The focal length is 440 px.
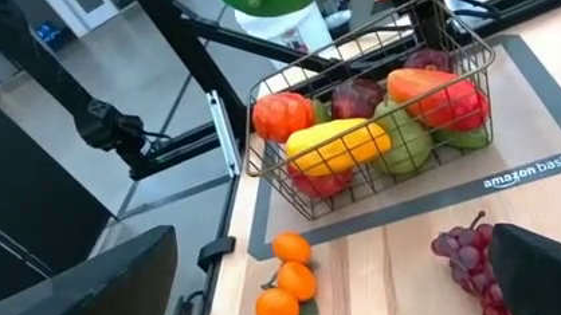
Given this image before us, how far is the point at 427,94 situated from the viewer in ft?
1.363

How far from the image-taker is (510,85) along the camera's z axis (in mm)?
548

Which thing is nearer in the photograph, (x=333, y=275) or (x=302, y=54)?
(x=333, y=275)

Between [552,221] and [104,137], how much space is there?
724 millimetres

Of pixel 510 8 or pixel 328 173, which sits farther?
pixel 510 8

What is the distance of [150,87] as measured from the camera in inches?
156.94

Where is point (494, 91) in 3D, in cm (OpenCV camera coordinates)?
(27.7, -8.5, 55.4)

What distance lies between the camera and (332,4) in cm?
278.2

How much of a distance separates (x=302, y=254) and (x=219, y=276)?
14.6 centimetres

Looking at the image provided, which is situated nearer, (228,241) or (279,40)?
(228,241)

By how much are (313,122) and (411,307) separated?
9.72 inches

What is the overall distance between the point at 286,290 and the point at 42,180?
2.210 meters

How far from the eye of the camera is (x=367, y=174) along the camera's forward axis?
56.2cm

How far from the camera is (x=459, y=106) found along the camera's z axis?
452mm

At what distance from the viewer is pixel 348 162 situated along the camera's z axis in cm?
47.4

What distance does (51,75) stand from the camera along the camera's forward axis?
714mm

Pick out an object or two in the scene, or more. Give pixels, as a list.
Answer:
- wire basket (381,114)

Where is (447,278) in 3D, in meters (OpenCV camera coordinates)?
(0.157, 0.114, 0.400)
